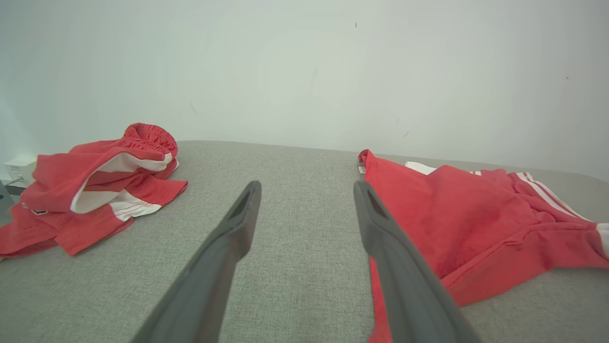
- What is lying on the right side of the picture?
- It's a spread-out red garment with some white trim.
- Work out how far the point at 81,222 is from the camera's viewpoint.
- 21.6 cm
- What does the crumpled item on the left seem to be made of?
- Soft fabric
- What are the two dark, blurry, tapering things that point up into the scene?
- They look like the fingers of the gripper.
